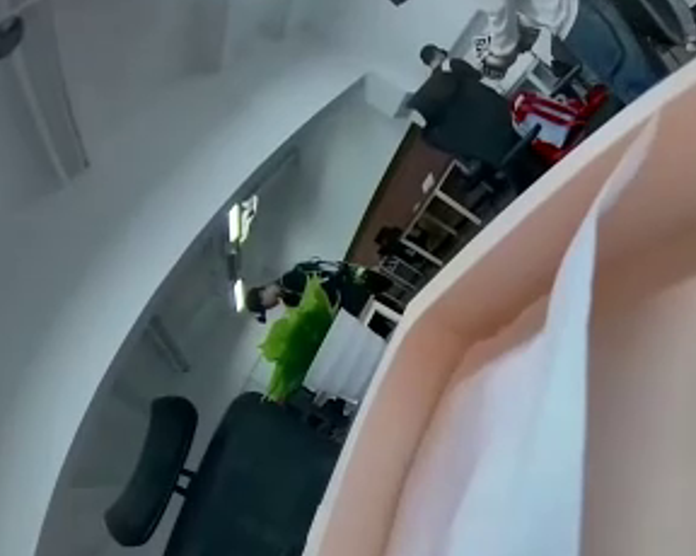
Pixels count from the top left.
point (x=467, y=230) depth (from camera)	16.7 ft
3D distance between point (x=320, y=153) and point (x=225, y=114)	7.3 ft
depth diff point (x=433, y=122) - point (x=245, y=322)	-20.6 ft
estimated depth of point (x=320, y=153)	18.8 ft
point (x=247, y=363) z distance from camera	25.4 ft
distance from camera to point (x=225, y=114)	12.0 ft
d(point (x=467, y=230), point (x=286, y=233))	12.0 ft
